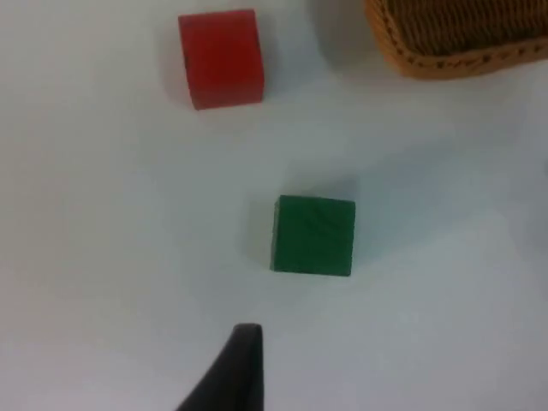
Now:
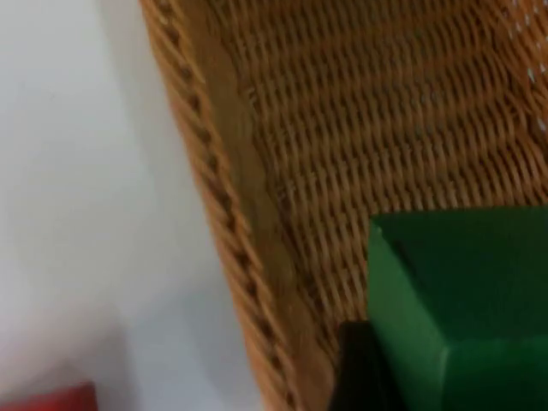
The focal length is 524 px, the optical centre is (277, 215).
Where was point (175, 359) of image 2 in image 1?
[303, 30]
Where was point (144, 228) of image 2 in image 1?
out of view
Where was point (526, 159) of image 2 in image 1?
out of view
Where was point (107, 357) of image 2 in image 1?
[263, 24]
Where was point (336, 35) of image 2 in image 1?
out of view
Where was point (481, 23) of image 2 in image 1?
out of view
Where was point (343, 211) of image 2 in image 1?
out of view
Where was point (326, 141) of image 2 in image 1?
out of view
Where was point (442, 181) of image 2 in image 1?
out of view
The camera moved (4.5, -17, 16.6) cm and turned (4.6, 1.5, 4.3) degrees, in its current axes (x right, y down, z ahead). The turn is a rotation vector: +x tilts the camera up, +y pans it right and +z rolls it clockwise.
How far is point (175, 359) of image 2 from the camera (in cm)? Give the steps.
Same point in image 1: (303, 30)
Lens distortion: small
With the camera's turn undone = (303, 30) rotated by (-4.6, -1.5, -4.3) degrees = (277, 75)
Shift in y = 75 - 359 = -284 px
Pixels from centre = 75 - 215 = -140 px
Depth = (focal length * move down - pixels from centre * move ahead) / shift = (524 * (-17) - (-140) * 16.6) / (-284) = (-8908 - (-2324)) / (-284) = -6584 / (-284) = 23.2 cm
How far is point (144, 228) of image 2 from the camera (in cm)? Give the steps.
Same point in image 1: out of view, so can't triangulate
Depth by eye: about 24.3 cm
